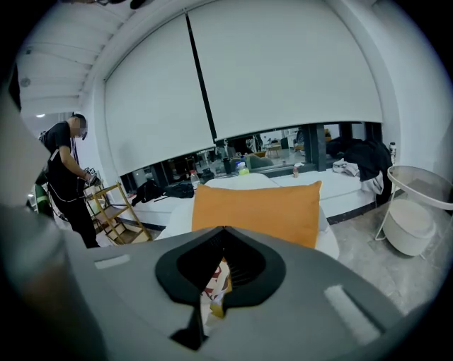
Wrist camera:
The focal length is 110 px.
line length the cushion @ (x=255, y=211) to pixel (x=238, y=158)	104 cm
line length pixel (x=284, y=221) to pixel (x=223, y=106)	81 cm
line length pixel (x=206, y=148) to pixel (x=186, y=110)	36 cm
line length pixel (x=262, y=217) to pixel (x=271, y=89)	82 cm
